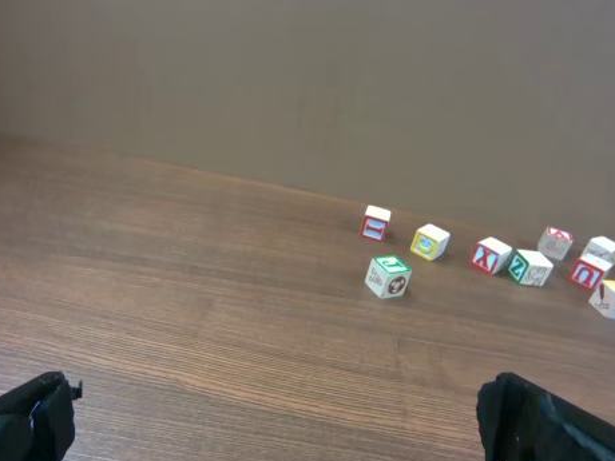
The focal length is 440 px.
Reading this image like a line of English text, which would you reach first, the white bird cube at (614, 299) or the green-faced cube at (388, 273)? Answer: the green-faced cube
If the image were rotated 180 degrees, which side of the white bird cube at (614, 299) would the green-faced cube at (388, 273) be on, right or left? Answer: right
